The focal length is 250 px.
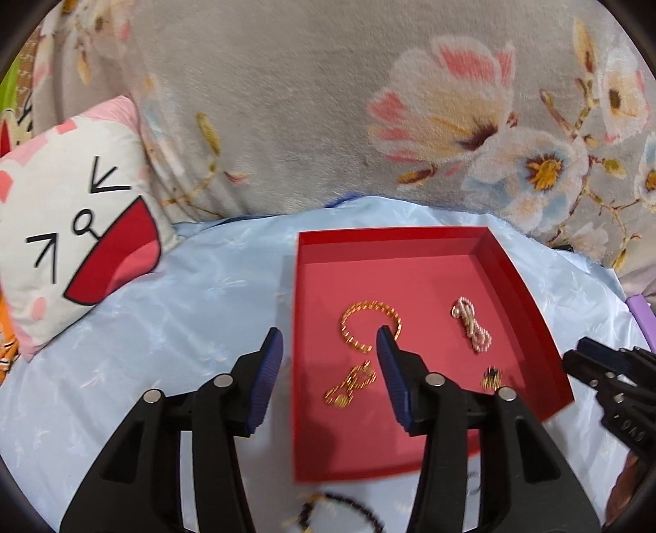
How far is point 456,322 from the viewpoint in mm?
243

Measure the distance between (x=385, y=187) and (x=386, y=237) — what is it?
92 mm

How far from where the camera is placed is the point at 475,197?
313 millimetres

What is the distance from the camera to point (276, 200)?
0.37 m

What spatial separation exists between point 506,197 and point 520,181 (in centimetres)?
3.5

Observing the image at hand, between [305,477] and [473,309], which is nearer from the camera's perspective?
[305,477]

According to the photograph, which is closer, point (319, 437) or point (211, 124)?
point (319, 437)

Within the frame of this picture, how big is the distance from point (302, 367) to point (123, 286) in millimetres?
281

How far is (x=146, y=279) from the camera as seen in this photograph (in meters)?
0.27

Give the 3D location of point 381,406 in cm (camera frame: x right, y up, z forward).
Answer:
(4.6, -11.9, 18.8)

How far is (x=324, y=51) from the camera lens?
201 mm

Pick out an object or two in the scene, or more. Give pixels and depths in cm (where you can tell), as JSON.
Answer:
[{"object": "red tray", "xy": [424, 294], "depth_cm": 26.9}, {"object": "gold chain", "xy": [351, 383]}]

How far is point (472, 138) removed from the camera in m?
0.24

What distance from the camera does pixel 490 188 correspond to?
0.29 meters

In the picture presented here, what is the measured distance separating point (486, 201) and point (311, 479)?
396 mm

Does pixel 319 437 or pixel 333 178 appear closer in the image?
pixel 319 437

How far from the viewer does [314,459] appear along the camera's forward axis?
0.512 feet

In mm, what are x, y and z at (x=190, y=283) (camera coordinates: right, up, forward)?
(-169, -21, 276)
